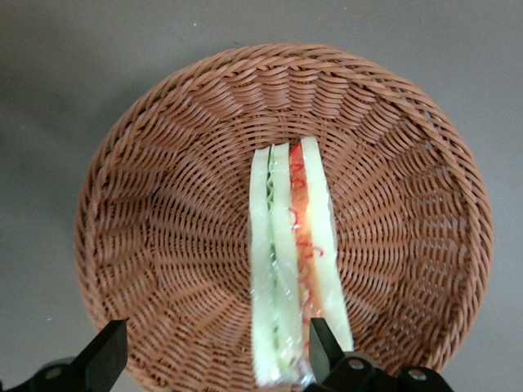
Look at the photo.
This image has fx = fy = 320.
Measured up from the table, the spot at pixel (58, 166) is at 0.000 metres.
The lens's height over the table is 0.266 metres.
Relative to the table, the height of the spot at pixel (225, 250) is 0.015 metres.
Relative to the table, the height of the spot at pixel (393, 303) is 0.015 metres.
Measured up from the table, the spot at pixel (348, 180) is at 0.018 metres.
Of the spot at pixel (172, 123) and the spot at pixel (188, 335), the spot at pixel (172, 123) is higher.
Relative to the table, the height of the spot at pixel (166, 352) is 0.033 metres.
